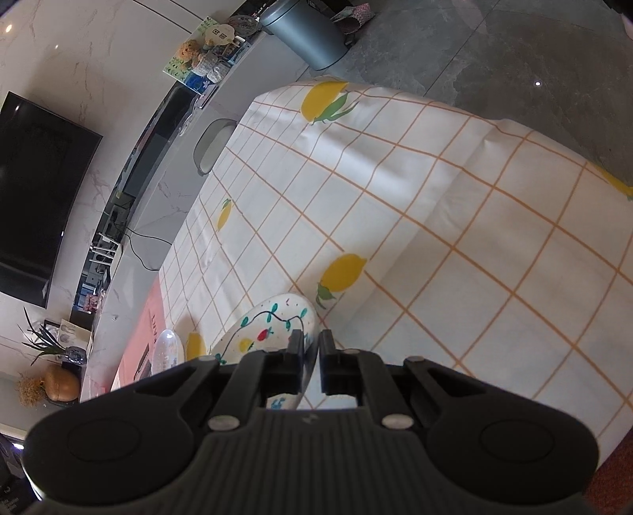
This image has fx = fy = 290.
Q1. What is the distance between the camera and the spot at pixel 231,231? Measure in metres.
A1. Approx. 0.354 metres.

Q2. Estimate how far from the lens the spot at pixel 159,144 is. Measure in metres.
A2. Approx. 1.400 metres.

Q3. The spot at pixel 250,42 or the spot at pixel 86,216: which one is farther away from the camera?
A3. The spot at pixel 86,216.

Q4. Distance between the spot at pixel 231,231 and the spot at pixel 244,54 please
Measure in metres.
A4. Approx. 1.290 metres.

Q5. At what distance from the camera does the spot at pixel 63,201 appear? Measure in metres.
A5. Approx. 1.150 metres.

Q6. Now determine: the spot at pixel 507,386 or the spot at pixel 244,54, which is farther from the camera?
A6. The spot at pixel 244,54.

Q7. I need the actual distance from the spot at pixel 86,216 to the spot at pixel 63,201, not the on-screen one. Measure in metres.
A7. Approx. 0.203 metres.

Q8. Between the spot at pixel 507,386 and the spot at pixel 250,42, what's the distance? Measure in metres.
A8. Approx. 1.620 metres.

